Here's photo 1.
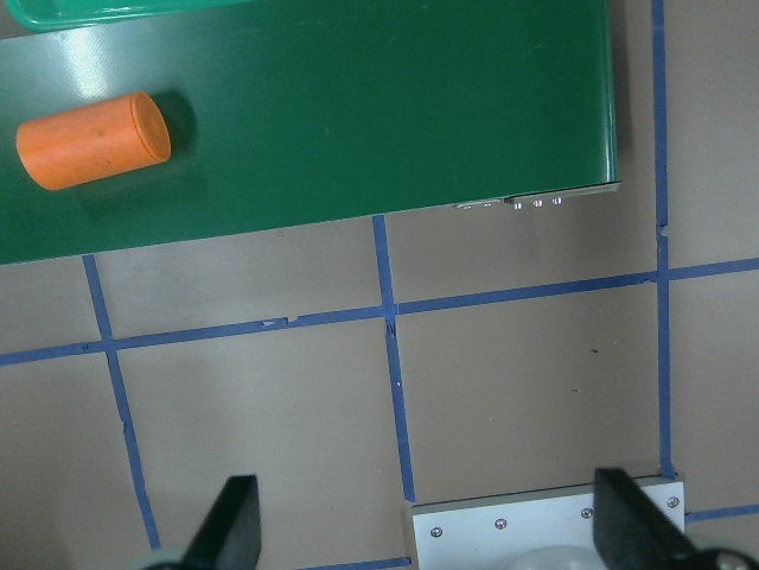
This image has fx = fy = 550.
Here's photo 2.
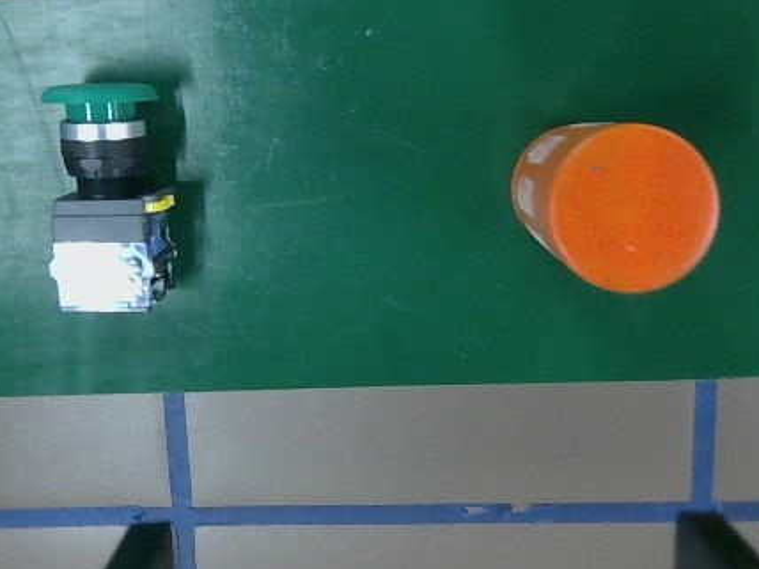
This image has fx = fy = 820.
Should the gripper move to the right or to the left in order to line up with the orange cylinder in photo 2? Right.
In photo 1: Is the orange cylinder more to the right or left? Left.
